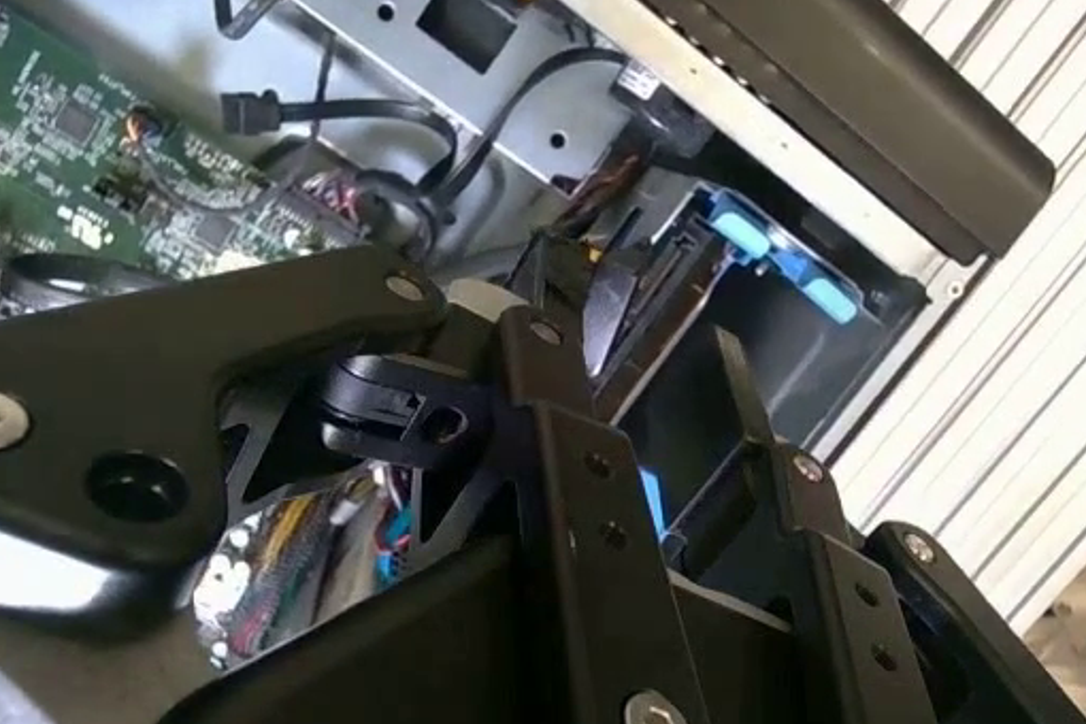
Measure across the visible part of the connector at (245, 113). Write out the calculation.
Actual span ≈ 1.9 cm
Edges: (223, 115), (282, 111)
Apparent span = sqrt((282 - 223)^2 + (115 - 111)^2) = 59 px
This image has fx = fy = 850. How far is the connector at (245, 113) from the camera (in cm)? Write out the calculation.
Depth = focal length * actual span / apparent span = 850 * 1.9 / 59 = 27.4 cm
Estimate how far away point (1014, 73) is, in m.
0.375
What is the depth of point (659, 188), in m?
0.241
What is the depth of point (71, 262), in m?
0.199
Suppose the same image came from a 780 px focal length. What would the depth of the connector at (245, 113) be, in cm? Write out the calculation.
Depth = focal length * actual span / apparent span = 780 * 1.9 / 59 = 25.1 cm
